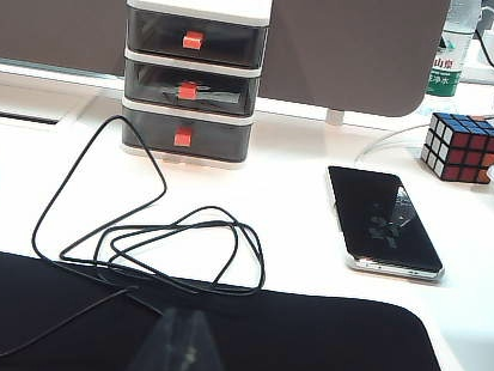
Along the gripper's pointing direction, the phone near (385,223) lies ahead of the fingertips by 0.293 meters.
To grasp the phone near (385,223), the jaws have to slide right.
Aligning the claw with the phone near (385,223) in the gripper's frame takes 0.131 meters right and 0.236 meters down.
